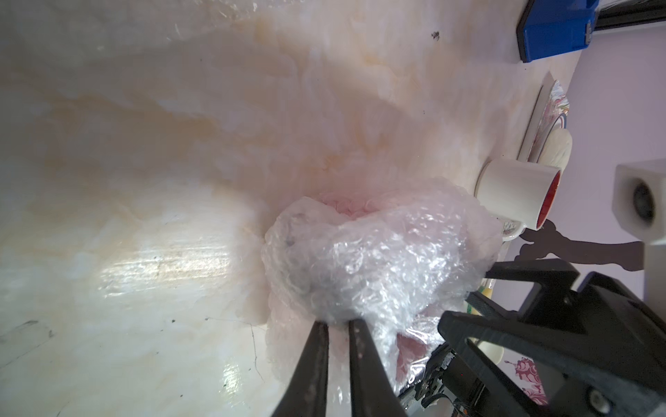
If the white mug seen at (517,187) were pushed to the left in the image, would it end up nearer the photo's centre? yes
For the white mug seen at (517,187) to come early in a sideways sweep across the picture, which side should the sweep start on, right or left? right
